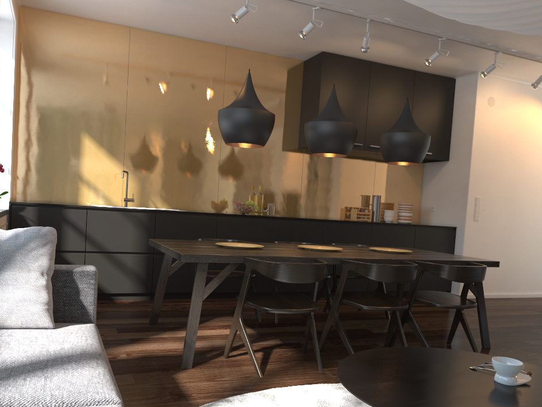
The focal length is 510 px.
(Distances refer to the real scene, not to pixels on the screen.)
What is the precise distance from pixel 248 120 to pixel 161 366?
66.6 inches

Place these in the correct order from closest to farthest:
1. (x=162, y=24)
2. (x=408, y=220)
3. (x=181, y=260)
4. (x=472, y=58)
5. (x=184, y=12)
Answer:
(x=181, y=260) < (x=184, y=12) < (x=162, y=24) < (x=472, y=58) < (x=408, y=220)

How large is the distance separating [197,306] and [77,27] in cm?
364

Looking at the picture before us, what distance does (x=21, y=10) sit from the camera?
505cm

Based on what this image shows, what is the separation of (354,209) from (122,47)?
3.30 m

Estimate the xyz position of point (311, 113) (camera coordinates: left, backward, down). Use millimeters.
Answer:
(-475, -6004, -1049)

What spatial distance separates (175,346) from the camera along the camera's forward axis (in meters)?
3.36

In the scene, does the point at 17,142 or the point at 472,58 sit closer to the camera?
the point at 17,142

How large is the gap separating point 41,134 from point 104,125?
614 millimetres

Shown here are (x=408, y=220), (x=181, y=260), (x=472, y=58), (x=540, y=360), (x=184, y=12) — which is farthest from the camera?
(x=408, y=220)

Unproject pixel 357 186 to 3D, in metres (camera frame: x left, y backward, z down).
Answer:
(-1.13, -6.63, -0.22)

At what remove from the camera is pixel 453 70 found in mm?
6300

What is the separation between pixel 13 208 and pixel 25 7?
6.81ft

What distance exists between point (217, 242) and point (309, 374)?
1429 millimetres

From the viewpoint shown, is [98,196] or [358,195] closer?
[98,196]

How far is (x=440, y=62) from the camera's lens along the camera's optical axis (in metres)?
6.00

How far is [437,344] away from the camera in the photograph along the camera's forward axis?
3872 millimetres

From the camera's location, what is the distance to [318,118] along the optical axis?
12.6 ft

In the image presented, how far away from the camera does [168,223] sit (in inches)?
195

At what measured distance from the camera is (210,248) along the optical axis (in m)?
3.36

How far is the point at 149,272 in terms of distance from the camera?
4876 mm

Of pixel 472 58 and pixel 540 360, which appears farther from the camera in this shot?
pixel 472 58

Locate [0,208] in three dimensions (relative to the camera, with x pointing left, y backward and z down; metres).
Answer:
(2.45, -4.56, 0.05)
